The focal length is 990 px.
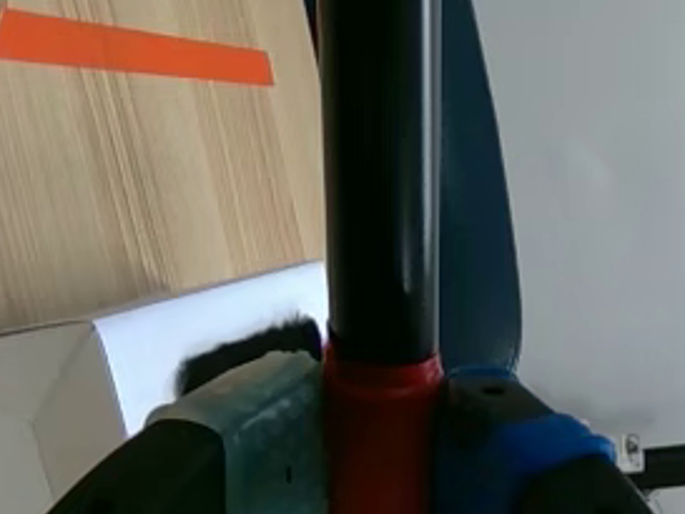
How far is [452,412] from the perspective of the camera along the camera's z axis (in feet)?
0.372

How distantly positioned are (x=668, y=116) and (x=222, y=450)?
1.431 meters

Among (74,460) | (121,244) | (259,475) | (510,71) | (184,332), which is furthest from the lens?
(510,71)

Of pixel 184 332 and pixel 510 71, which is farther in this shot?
pixel 510 71

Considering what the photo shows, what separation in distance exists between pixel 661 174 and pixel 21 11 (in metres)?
1.238

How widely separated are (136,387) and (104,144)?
0.167m

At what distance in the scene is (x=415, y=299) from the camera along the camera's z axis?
11.1 centimetres

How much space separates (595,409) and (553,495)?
6.337 ft

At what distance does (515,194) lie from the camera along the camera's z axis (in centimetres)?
159.0

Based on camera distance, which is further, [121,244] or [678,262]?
[678,262]

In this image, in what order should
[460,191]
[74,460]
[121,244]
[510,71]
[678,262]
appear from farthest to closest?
[678,262], [510,71], [460,191], [121,244], [74,460]

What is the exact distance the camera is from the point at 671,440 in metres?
1.951

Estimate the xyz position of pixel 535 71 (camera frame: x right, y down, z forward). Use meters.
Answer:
(0.280, -0.266, 1.432)

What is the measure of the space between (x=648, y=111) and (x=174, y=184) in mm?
1090

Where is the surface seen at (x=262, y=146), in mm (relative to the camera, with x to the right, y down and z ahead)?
(-43, -60, 570)

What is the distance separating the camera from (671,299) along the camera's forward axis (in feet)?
5.475

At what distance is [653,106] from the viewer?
141.7 cm

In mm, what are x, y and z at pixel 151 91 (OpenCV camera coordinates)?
(-87, -76, 486)

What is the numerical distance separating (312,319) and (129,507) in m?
0.322

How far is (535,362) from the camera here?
1.866m

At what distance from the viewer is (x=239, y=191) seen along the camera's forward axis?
0.539 metres

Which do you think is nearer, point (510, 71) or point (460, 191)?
point (460, 191)

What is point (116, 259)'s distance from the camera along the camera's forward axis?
1.440 ft
